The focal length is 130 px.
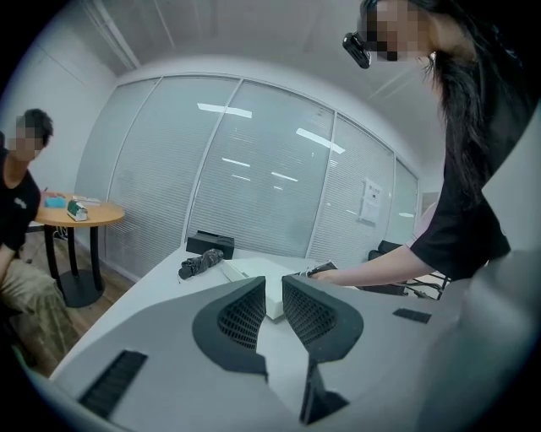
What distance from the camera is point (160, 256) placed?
87.9 centimetres

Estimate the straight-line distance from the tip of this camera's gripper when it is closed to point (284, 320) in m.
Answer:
0.312

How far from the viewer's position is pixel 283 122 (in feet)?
3.322

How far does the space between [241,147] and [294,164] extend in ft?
1.552

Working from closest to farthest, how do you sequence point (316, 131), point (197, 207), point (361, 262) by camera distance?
point (197, 207)
point (316, 131)
point (361, 262)

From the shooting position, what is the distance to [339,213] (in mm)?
1146

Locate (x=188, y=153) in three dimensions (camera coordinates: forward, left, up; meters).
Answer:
(0.887, 0.686, 0.524)

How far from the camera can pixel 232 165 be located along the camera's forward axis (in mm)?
964

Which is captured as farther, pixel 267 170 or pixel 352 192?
pixel 352 192

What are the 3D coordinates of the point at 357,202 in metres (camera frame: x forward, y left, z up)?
(1.178, -0.895, 0.138)

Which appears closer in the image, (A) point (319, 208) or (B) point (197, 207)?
(B) point (197, 207)

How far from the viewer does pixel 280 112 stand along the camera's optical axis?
100.3 centimetres

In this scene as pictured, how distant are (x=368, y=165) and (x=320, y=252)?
112.7 cm

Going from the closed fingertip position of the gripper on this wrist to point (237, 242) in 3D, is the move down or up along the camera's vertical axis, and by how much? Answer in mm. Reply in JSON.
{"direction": "down", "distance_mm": 160}

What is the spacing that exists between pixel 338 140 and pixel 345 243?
1064mm

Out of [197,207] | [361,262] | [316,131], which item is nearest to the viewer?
[197,207]

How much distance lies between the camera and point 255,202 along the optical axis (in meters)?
1.009

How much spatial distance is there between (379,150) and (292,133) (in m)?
1.208

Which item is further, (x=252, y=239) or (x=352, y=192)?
(x=352, y=192)

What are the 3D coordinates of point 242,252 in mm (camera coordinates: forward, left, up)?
(839, 196, -250)

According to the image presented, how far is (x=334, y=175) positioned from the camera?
3.666 ft

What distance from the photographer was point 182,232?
2.991 feet

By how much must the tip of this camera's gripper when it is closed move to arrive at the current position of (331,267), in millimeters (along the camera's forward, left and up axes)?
(216, -163, -93)

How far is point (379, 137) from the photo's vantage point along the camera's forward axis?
1.188m

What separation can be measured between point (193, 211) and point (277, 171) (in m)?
0.760

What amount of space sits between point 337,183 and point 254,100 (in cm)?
112.9

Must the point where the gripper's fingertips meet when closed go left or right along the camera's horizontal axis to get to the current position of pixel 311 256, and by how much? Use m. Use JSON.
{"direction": "right", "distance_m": 0.365}
